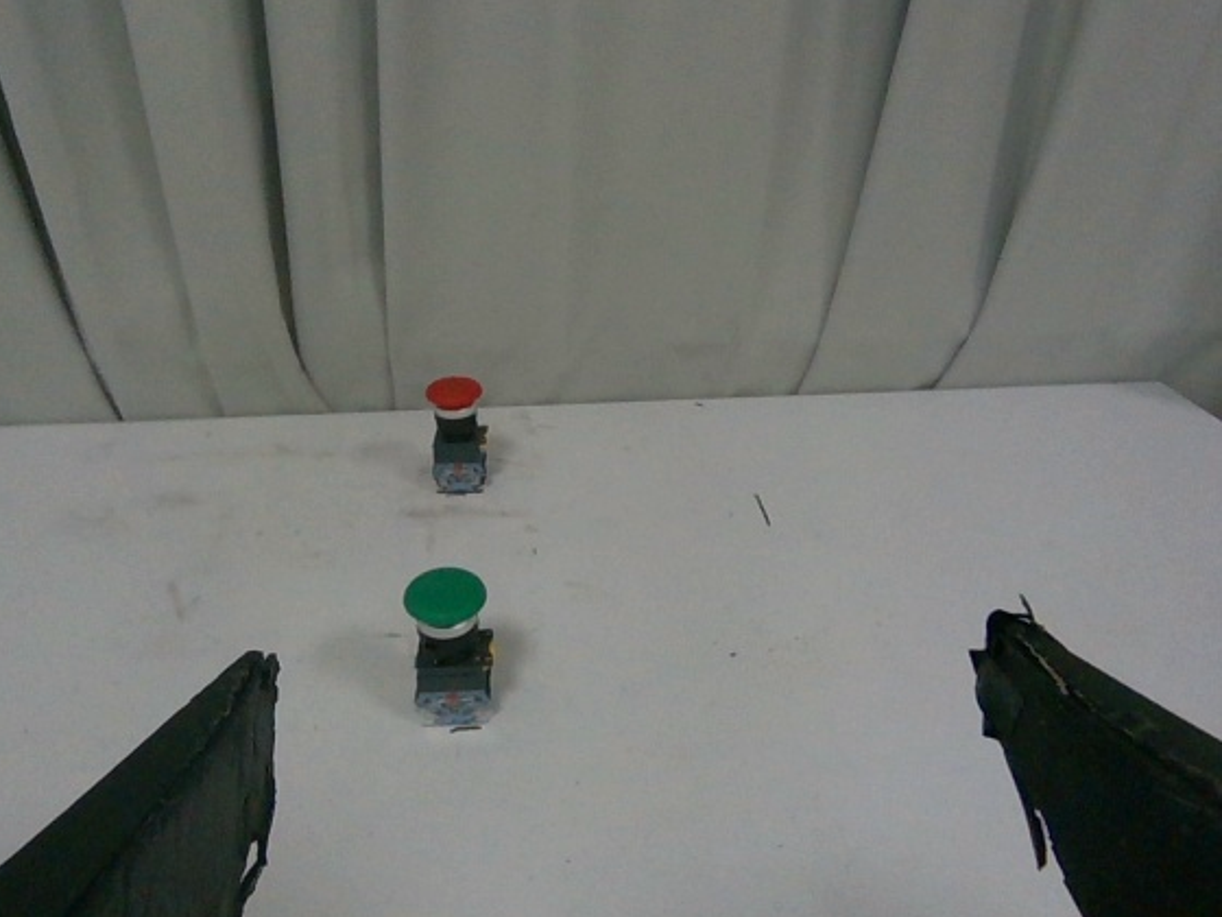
[request] With the gripper opened to 60 mm, will the green button at x=444, y=597 fit between the fingers?
[reply] yes
[request] What is the distance between the camera and the green button at x=444, y=597, in millimetres? Just the number.
[reply] 402
[request] Looking at this photo, what's the depth of the red-capped button at x=448, y=394, in millimetres? Just the number.
[reply] 585
